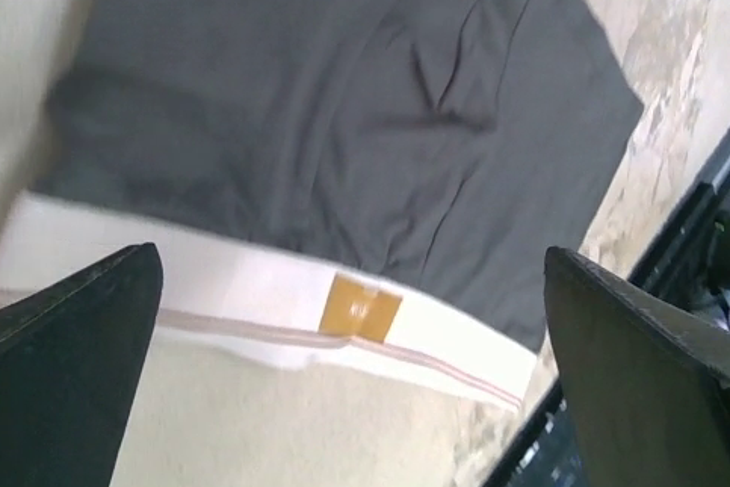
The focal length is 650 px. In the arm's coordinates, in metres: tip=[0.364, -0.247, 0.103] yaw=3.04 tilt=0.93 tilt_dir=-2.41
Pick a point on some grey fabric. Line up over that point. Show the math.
Grey fabric: at (343, 97)
Spot straight below the gripper: (169, 180)
Gap right in the picture ≈ 0.074 m
Gap up in the picture ≈ 0.023 m
Picture right, in the arm's axes = (cos(yaw), sin(yaw)) = (cos(3.04), sin(3.04)) = (-0.995, 0.101)
Picture up, in the arm's axes = (-sin(yaw), cos(yaw)) = (-0.101, -0.995)
Move = gap right · picture right + gap up · picture up = 0.074 · (-0.995, 0.101) + 0.023 · (-0.101, -0.995) = (-0.076, -0.015) m
Goal = tip + move = (0.364, -0.247) + (-0.076, -0.015) = (0.288, -0.262) m
Distance to move = √((-0.076)² + (-0.015)²) = 0.077 m
Already lined up (within 0.02 m)? 0.077 ≥ 0.02, so no
